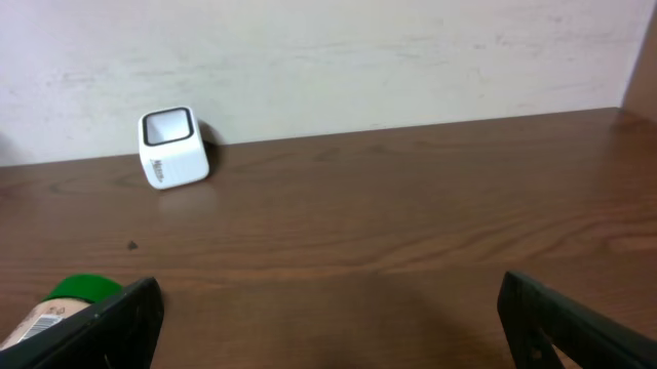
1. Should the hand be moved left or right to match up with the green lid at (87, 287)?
left
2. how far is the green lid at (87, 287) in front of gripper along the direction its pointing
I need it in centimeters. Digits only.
12.0
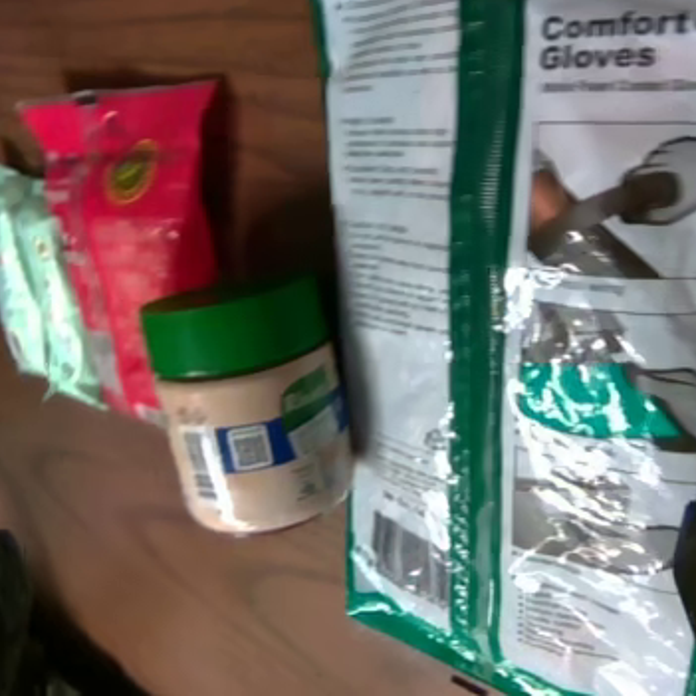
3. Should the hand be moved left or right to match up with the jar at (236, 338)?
left
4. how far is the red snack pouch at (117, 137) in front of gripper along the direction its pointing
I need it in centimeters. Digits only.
20.9
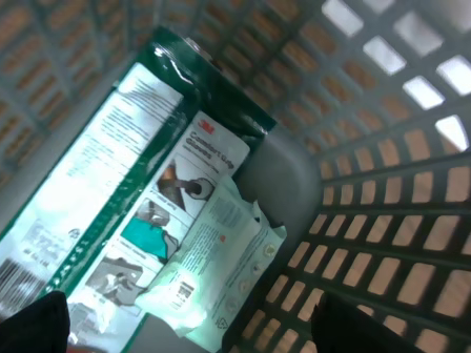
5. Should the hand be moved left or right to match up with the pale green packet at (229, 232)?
right
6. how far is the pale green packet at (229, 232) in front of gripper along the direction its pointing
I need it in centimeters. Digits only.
17.3
